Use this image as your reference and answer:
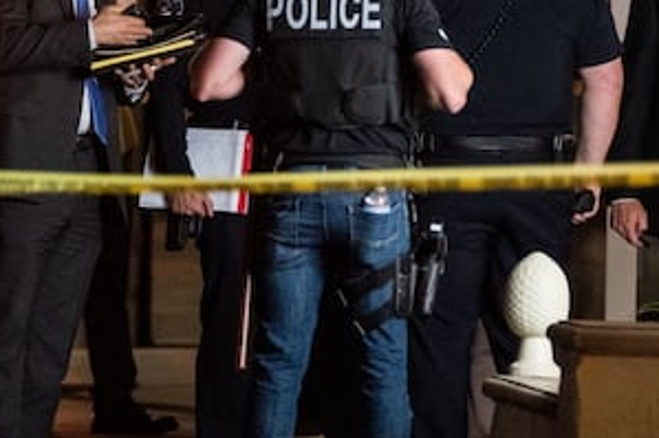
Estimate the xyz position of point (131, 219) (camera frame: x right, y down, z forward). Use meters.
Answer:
(-0.84, 0.00, 26.67)

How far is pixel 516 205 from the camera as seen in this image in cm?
1927

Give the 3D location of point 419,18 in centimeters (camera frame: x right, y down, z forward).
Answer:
(25, -55, 1725)

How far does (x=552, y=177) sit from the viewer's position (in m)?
14.7

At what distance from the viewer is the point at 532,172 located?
14715 mm

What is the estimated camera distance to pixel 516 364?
17635mm

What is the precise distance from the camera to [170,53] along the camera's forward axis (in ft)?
61.6

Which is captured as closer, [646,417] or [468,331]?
[646,417]

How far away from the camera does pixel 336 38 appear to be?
56.5 feet

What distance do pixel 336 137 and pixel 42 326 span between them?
2094mm

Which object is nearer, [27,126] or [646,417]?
[646,417]

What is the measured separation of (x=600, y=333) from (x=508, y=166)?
3827 millimetres

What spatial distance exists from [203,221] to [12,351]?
1110mm

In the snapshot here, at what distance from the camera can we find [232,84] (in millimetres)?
17370

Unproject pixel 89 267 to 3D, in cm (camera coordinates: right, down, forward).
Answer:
(-74, 15, 1923)

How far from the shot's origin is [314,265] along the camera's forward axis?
17.4 meters

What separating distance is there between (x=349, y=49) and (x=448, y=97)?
12.0 inches

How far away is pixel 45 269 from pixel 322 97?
2043 mm

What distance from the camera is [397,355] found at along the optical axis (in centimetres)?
1743

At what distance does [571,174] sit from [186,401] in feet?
37.0

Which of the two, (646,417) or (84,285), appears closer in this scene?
(646,417)
